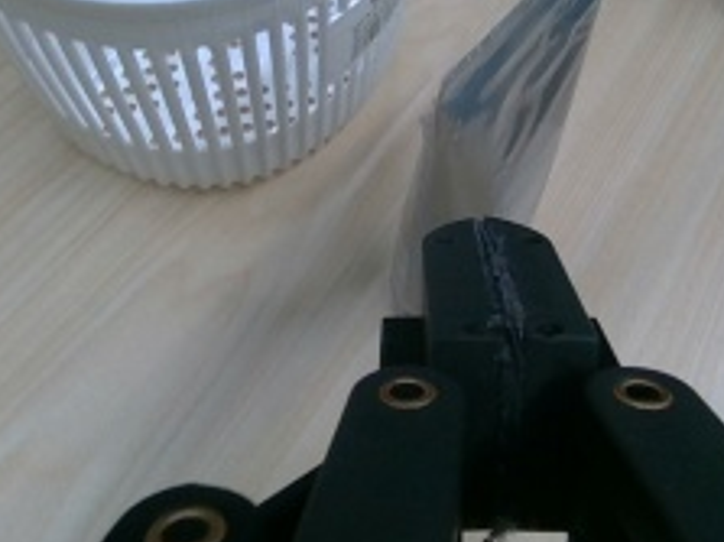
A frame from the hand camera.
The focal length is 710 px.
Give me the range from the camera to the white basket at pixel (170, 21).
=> about 0.175 meters
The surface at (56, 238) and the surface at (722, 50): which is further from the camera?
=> the surface at (722, 50)
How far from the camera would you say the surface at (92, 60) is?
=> about 0.191 meters
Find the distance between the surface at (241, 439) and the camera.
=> about 0.228 meters
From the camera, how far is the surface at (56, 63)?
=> about 0.199 meters
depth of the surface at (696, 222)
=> about 0.265 meters
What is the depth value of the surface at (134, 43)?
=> about 0.182 meters
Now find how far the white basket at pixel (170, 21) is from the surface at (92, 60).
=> about 0.029 meters
